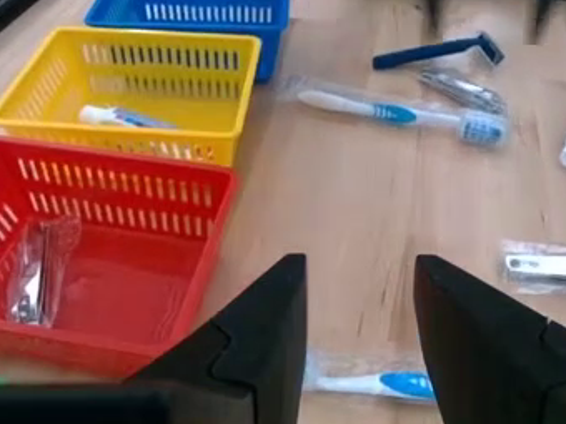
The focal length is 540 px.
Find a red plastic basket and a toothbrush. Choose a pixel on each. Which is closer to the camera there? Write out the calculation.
Red plastic basket: pixel (148, 202), depth ≈ 31.4 cm
Toothbrush: pixel (478, 127), depth ≈ 39.9 cm
Depths: 31.4 < 39.9
Closer to the camera: red plastic basket
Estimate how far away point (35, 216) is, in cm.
33.0
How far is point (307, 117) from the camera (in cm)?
42.0
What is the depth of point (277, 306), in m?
0.081
